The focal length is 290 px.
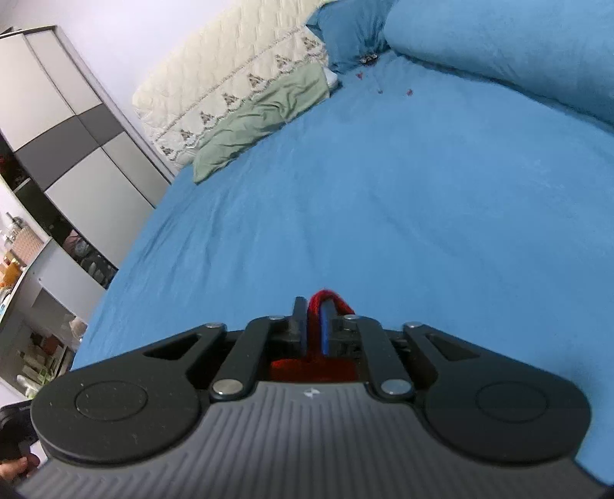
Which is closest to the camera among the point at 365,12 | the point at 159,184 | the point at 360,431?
the point at 360,431

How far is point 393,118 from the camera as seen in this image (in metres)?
0.466

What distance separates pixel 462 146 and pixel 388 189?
0.360 feet

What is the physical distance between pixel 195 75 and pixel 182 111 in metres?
0.208

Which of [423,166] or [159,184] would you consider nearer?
[423,166]

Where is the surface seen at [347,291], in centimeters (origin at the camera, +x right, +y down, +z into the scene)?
(3.2, 4.3, 25.4)

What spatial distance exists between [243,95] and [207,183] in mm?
583

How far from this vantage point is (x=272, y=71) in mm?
1137

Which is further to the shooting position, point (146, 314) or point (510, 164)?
point (146, 314)

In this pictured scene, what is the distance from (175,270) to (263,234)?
0.798 feet

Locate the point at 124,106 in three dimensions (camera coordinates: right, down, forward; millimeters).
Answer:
(-1149, -839, 1334)

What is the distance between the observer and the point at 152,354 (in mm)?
70

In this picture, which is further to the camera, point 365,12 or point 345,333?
point 365,12

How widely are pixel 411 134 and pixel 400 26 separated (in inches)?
16.93

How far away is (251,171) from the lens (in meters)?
0.715

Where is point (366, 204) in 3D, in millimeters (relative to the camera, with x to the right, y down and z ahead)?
(65, -45, 330)

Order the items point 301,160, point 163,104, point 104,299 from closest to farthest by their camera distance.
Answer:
point 301,160 → point 104,299 → point 163,104

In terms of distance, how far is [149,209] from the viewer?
57.44 inches

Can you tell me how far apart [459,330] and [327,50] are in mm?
1197

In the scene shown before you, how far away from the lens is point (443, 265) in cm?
21.2

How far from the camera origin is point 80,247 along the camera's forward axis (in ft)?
3.113

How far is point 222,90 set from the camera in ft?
3.943

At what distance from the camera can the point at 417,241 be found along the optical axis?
24.6 centimetres
